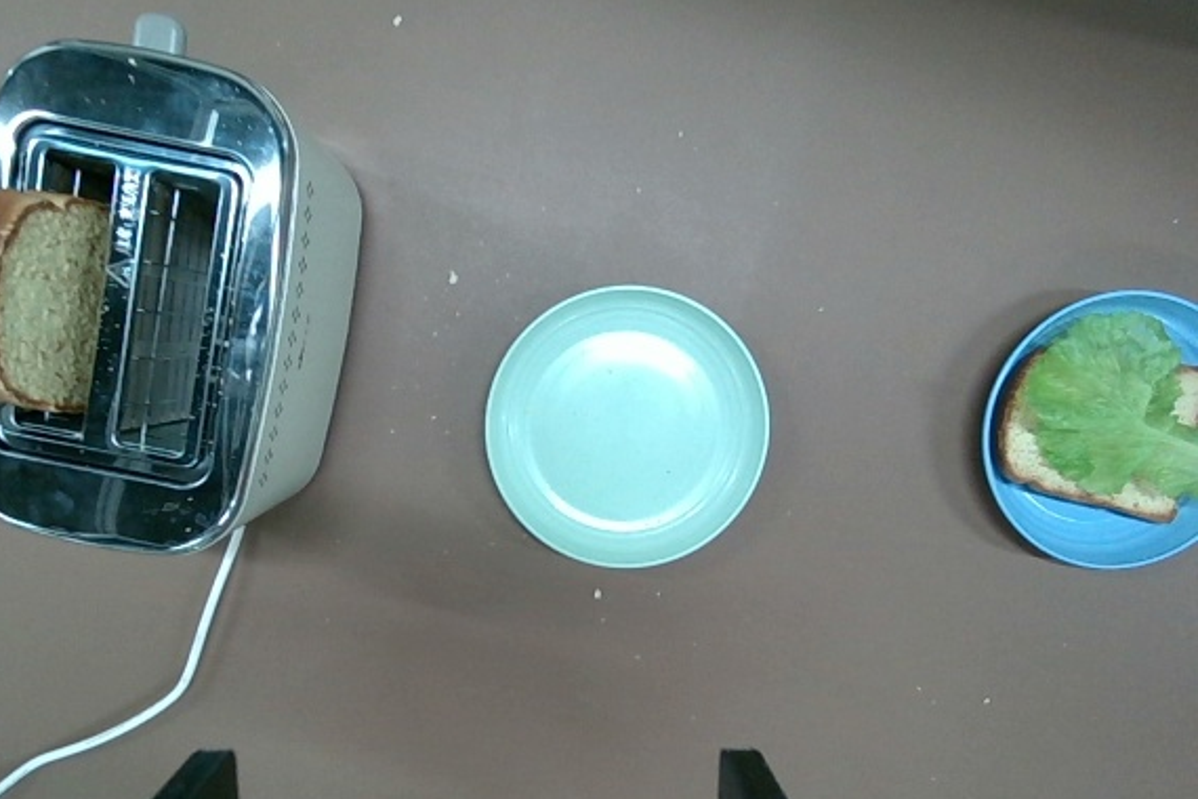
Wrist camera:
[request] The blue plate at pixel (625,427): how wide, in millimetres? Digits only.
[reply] 198
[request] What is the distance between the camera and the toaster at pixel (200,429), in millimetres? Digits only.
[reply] 411
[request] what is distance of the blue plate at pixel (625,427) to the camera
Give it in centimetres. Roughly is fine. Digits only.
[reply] 59
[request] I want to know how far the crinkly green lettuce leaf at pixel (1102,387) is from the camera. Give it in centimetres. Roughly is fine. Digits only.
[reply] 55
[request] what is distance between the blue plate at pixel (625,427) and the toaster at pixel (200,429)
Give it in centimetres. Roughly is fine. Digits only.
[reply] 29
